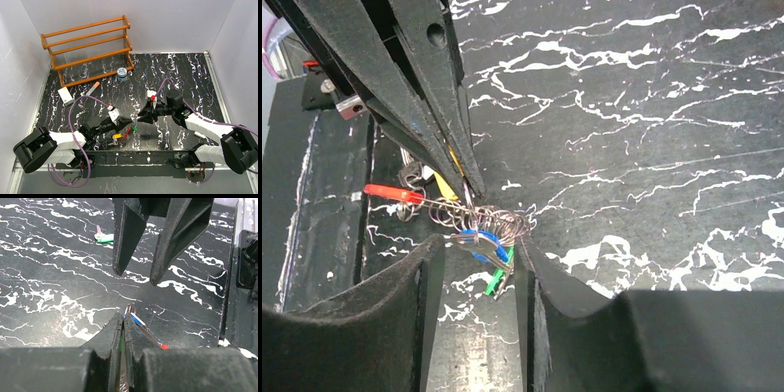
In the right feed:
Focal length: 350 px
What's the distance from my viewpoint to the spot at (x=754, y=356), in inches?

1.2 inches

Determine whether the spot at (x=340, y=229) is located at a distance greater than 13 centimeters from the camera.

Yes

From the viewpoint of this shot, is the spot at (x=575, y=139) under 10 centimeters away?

No

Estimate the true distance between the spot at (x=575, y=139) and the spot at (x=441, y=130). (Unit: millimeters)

173 millimeters

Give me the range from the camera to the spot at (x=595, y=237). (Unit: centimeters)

27.5 centimeters

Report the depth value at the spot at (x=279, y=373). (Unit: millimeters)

39 millimeters

